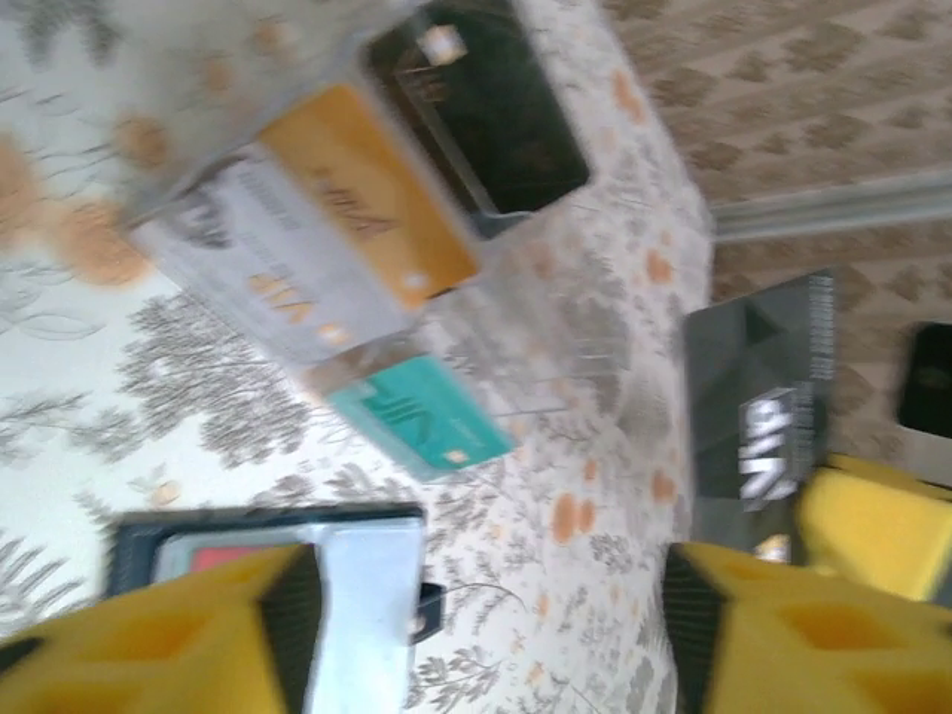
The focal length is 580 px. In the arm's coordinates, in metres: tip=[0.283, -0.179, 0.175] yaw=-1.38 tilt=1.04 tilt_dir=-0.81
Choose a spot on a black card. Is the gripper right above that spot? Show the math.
Black card: pixel (499, 104)
Spot straight below the gripper: (81, 478)
Offset right in the picture ~ 0.098 m
Offset up in the picture ~ 0.132 m
Picture right, in the arm's axes = (cos(yaw), sin(yaw)) = (cos(-1.38), sin(-1.38)) = (0.190, -0.982)
Picture up, in the arm's axes = (-sin(yaw), cos(yaw)) = (0.982, 0.190)
Move = offset right * picture right + offset up * picture up = 0.098 * (0.190, -0.982) + 0.132 * (0.982, 0.190) = (0.148, -0.071) m
New position = tip + move = (0.283, -0.179) + (0.148, -0.071) = (0.431, -0.250) m
Distance to move = sqrt(0.148**2 + (-0.071)**2) = 0.164 m
Lined up (within 0.02 m)? 0.164 >= 0.02, so no
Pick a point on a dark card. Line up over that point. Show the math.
Dark card: pixel (759, 418)
Spot straight below the gripper: (81, 478)
Offset right in the picture ~ 0.078 m
Offset up in the picture ~ 0.020 m
Picture right, in the arm's axes = (cos(yaw), sin(yaw)) = (cos(-1.38), sin(-1.38)) = (0.190, -0.982)
Picture up, in the arm's axes = (-sin(yaw), cos(yaw)) = (0.982, 0.190)
Move = offset right * picture right + offset up * picture up = 0.078 * (0.190, -0.982) + 0.020 * (0.982, 0.190) = (0.034, -0.073) m
New position = tip + move = (0.283, -0.179) + (0.034, -0.073) = (0.317, -0.252) m
Distance to move = sqrt(0.034**2 + (-0.073)**2) = 0.081 m
Lined up already (within 0.02 m)? 0.081 >= 0.02, so no
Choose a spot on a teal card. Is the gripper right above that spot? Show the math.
Teal card: pixel (424, 424)
Spot straight below the gripper: (81, 478)
Offset right in the picture ~ 0.137 m
Offset up in the picture ~ 0.009 m
Picture right, in the arm's axes = (cos(yaw), sin(yaw)) = (cos(-1.38), sin(-1.38)) = (0.190, -0.982)
Picture up, in the arm's axes = (-sin(yaw), cos(yaw)) = (0.982, 0.190)
Move = offset right * picture right + offset up * picture up = 0.137 * (0.190, -0.982) + 0.009 * (0.982, 0.190) = (0.035, -0.133) m
New position = tip + move = (0.283, -0.179) + (0.035, -0.133) = (0.318, -0.312) m
Distance to move = sqrt(0.035**2 + (-0.133)**2) = 0.138 m
Lined up (within 0.02 m)? 0.138 >= 0.02, so no
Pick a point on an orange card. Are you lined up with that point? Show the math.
Orange card: pixel (374, 208)
Spot straight below the gripper: (81, 478)
Offset right in the picture ~ 0.068 m
Offset up in the picture ~ 0.092 m
Picture right, in the arm's axes = (cos(yaw), sin(yaw)) = (cos(-1.38), sin(-1.38)) = (0.190, -0.982)
Picture up, in the arm's axes = (-sin(yaw), cos(yaw)) = (0.982, 0.190)
Move = offset right * picture right + offset up * picture up = 0.068 * (0.190, -0.982) + 0.092 * (0.982, 0.190) = (0.103, -0.049) m
New position = tip + move = (0.283, -0.179) + (0.103, -0.049) = (0.386, -0.228) m
Distance to move = sqrt(0.103**2 + (-0.049)**2) = 0.114 m
Lined up (within 0.02 m)? 0.114 >= 0.02, so no
